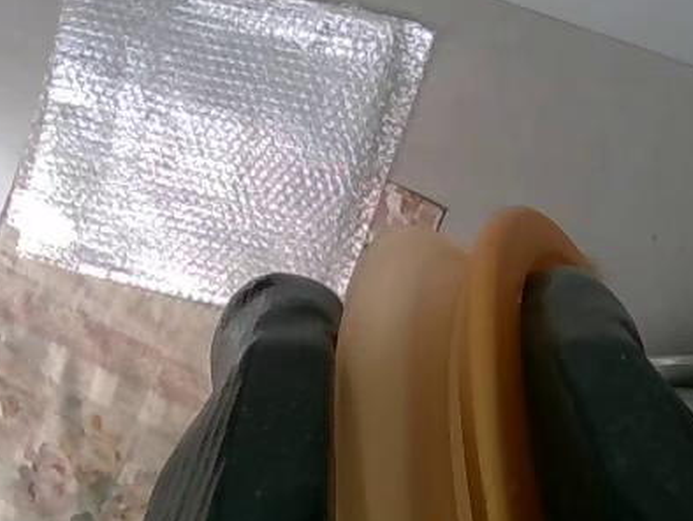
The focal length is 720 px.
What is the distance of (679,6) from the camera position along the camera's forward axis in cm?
47.4

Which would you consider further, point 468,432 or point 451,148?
point 451,148

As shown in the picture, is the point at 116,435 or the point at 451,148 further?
the point at 116,435

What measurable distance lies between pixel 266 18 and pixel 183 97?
101 mm

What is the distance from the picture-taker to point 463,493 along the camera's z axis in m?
0.07

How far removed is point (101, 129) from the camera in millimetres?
657

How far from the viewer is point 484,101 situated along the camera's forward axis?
605 millimetres

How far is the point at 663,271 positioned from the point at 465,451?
0.60m

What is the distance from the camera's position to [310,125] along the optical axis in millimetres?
624

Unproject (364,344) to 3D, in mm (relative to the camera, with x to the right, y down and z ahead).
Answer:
(2, 9, 80)

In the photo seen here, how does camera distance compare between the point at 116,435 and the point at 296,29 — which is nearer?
the point at 296,29

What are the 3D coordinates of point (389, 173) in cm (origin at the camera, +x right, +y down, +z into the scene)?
(3.8, -7.6, 62.1)

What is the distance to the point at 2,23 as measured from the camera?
0.68m

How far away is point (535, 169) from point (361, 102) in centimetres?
16.0

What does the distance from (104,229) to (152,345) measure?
0.12 metres

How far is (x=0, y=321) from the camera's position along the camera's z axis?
2.348 feet

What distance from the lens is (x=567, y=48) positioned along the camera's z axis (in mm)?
593

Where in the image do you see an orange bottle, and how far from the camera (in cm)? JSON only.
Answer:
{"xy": [445, 469], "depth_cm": 6.9}
